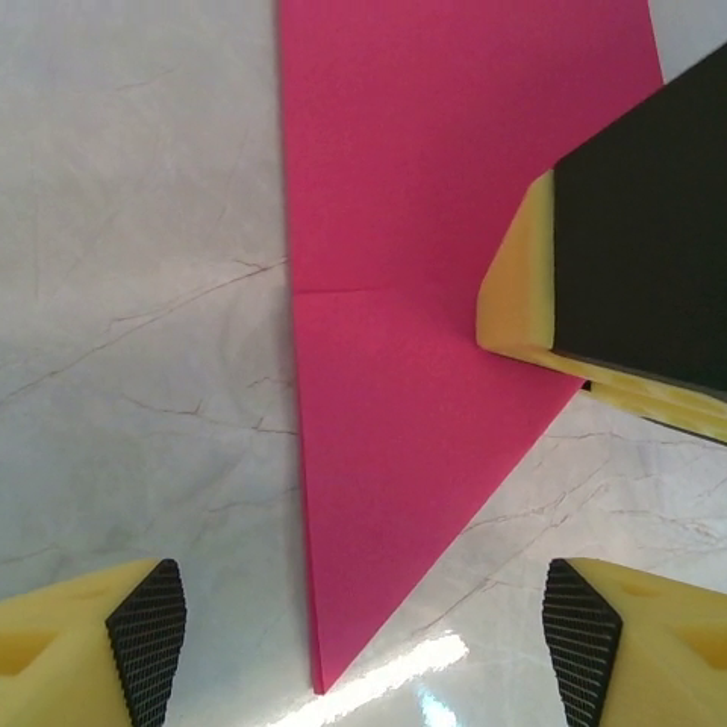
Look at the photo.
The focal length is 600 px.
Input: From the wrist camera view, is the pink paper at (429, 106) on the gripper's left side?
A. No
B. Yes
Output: A
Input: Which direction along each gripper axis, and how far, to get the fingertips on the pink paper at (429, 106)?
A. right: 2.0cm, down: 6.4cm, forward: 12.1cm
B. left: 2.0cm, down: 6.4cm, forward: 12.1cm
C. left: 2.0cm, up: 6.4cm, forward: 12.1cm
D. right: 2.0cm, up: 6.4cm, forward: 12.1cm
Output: D
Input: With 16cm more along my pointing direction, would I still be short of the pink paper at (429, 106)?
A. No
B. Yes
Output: A
